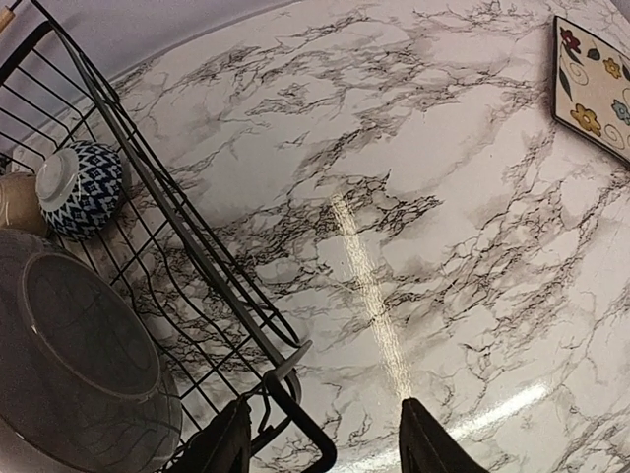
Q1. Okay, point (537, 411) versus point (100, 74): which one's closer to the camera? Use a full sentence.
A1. Looking at point (537, 411) and point (100, 74), what sits nearer the lens is point (537, 411).

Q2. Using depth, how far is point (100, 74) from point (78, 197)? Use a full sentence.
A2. Point (78, 197) lies at a distance from point (100, 74) of about 0.231 metres.

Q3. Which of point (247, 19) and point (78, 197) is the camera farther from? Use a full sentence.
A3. Out of point (247, 19) and point (78, 197), the one further from the camera is point (247, 19).

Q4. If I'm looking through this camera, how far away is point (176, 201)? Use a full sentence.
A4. From the viewpoint of this photo, point (176, 201) is 0.319 metres away.

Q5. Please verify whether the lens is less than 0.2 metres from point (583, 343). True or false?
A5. false

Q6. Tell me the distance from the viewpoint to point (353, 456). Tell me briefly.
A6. The camera's distance to point (353, 456) comes out to 0.259 metres.

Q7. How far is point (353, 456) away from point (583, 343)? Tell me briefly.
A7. The distance of point (353, 456) from point (583, 343) is about 0.256 metres.

